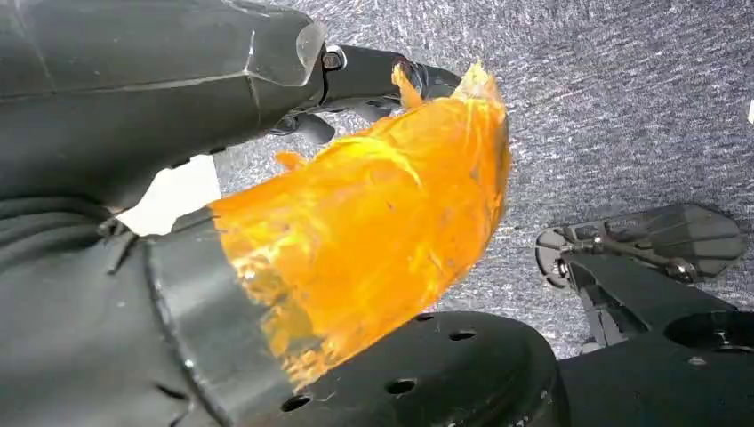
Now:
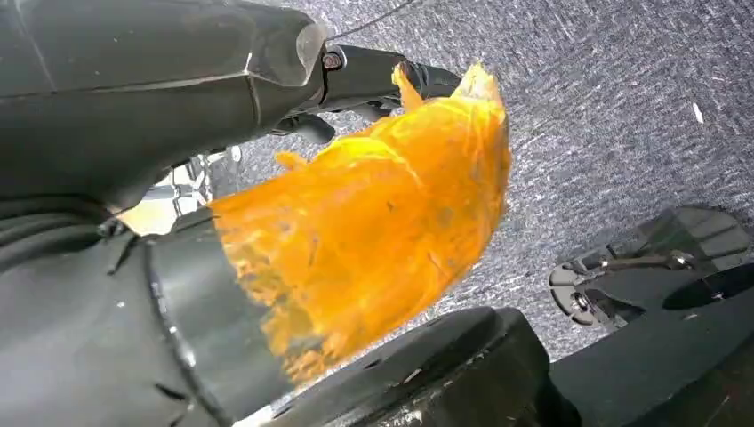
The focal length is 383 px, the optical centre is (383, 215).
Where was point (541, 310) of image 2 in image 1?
[520, 263]
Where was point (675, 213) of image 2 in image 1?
[684, 207]
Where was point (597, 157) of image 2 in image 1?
[627, 131]
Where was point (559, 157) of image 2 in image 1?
[588, 121]
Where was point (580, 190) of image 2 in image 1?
[597, 160]
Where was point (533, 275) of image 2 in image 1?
[523, 229]
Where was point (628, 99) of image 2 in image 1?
[685, 76]
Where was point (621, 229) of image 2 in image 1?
[624, 208]
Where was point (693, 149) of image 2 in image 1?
[730, 148]
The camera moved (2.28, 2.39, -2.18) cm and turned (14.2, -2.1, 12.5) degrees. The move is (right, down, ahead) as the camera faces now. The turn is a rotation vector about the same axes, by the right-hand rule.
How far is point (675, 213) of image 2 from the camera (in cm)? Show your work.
Same point in image 1: (684, 207)
Lens distortion: small
Without the rotation = (684, 207) rotated by (-14.2, 2.1, -12.5) degrees = (710, 234)
Shift in x = 710 - 675 = 35 px
Pixels from centre = 710 - 383 = 327 px
Depth = (focal length · move right - pixels from centre · move ahead) / shift = (383 · 2.28 - 327 · (-2.18)) / 35 = (873.24 - (-712.86)) / 35 = 1586.1 / 35 = 45.3 cm
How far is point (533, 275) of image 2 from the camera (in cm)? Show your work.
Same point in image 1: (523, 229)
Lens distortion: small
Without the rotation = (523, 229) rotated by (-14.2, 2.1, -12.5) degrees = (554, 293)
Shift in x = 554 - 533 = 21 px
Pixels from centre = 554 - 383 = 171 px
Depth = (focal length · move right - pixels from centre · move ahead) / shift = (383 · 2.28 - 171 · (-2.18)) / 21 = (873.24 - (-372.78)) / 21 = 1246.02 / 21 = 59.3 cm
